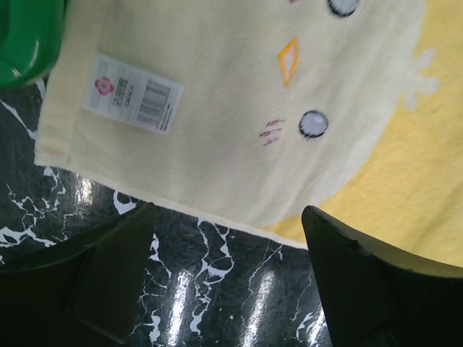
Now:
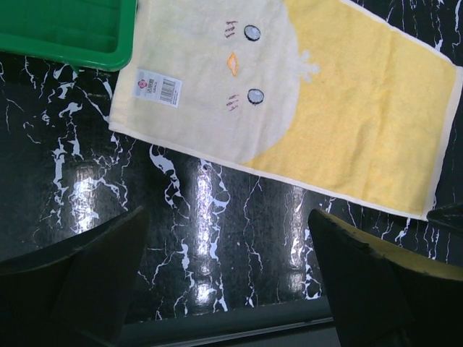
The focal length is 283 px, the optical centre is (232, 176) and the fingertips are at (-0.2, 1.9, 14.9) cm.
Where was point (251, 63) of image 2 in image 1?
[323, 62]
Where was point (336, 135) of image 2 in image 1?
[417, 195]
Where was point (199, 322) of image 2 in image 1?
out of view
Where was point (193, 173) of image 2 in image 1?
[182, 233]
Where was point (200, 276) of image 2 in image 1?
out of view
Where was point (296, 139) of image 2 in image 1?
[357, 197]
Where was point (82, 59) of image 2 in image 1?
out of view
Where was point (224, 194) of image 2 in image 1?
[226, 261]
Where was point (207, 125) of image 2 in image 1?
[218, 168]
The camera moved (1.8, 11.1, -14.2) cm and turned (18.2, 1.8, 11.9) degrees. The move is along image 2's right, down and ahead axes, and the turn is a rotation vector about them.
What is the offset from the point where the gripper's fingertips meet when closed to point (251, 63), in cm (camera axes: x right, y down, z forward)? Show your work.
Match in image 1: (323, 62)
Lens distortion: small
With the camera's turn undone = (323, 62) rotated by (-18.2, -1.8, -11.9) degrees = (292, 144)
Disparity in y = 144 - 63 = 81 px
Pixels from centre = 144 - 176 = -32 px
Depth = (focal length * move down - pixels from centre * move ahead) / disparity = (283 * 11.1 - (-32) * (-14.2)) / 81 = (3141.3 - 454.4) / 81 = 2686.9 / 81 = 33.2 cm
Right of the camera = (x - centre x) * depth / focal length = (251 - 232) * 33.2 / 283 = 2.2 cm
Down from the camera = (y - centre y) * depth / focal length = (63 - 176) * 33.2 / 283 = -13.3 cm
From the fingertips = (right, down, depth) - fingertips = (2.2, -13.3, 33.2) - (-0.2, 1.9, 14.9) = (2.4, -15.2, 18.3) cm
Is that point where the fingertips would close? no
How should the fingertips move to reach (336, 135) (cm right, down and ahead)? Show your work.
Match in image 1: (417, 195)
Lens distortion: small
With the camera's turn undone = (417, 195) rotated by (-18.2, -1.8, -11.9) degrees = (423, 248)
Disparity in y = 248 - 135 = 113 px
Pixels from centre = 248 - 176 = 72 px
Depth = (focal length * move down - pixels from centre * move ahead) / disparity = (283 * 11.1 - 72 * (-14.2)) / 113 = (3141.3 - (-1022.4)) / 113 = 4163.7 / 113 = 36.8 cm
Right of the camera = (x - centre x) * depth / focal length = (336 - 232) * 36.8 / 283 = 13.5 cm
Down from the camera = (y - centre y) * depth / focal length = (135 - 176) * 36.8 / 283 = -5.3 cm
From the fingertips = (right, down, depth) - fingertips = (13.5, -5.3, 36.8) - (-0.2, 1.9, 14.9) = (13.7, -7.2, 21.9) cm
Is that point where the fingertips would close? no
